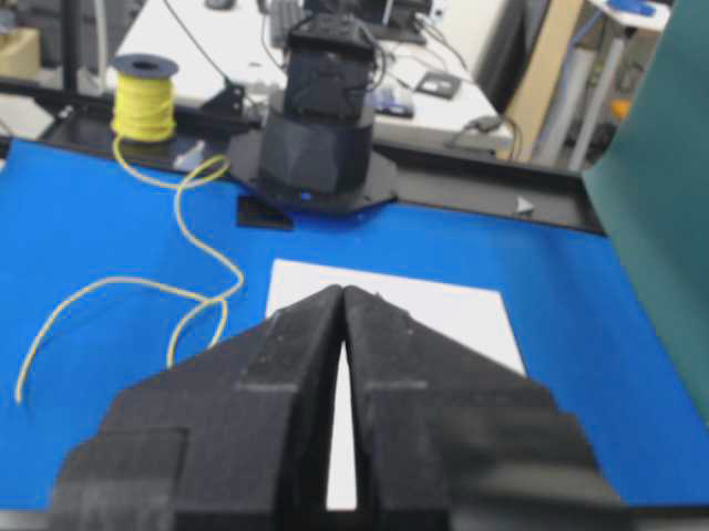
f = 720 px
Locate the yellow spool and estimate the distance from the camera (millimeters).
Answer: (146, 97), 862 millimetres
